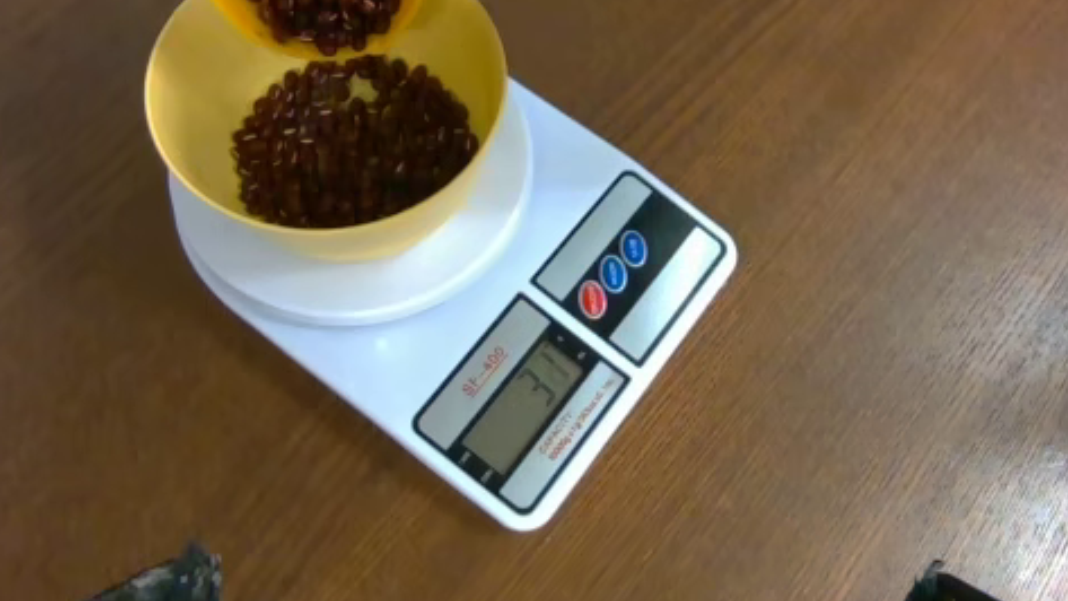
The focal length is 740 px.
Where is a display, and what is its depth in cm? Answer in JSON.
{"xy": [549, 376], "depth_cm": 28.7}
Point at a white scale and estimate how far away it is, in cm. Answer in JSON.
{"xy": [493, 337], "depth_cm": 28.6}
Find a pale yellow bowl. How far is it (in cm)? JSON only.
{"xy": [213, 71], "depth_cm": 26.7}
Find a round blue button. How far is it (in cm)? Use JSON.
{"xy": [633, 245], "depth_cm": 30.6}
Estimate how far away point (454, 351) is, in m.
0.282
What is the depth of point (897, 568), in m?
0.289
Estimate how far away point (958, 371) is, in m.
0.318
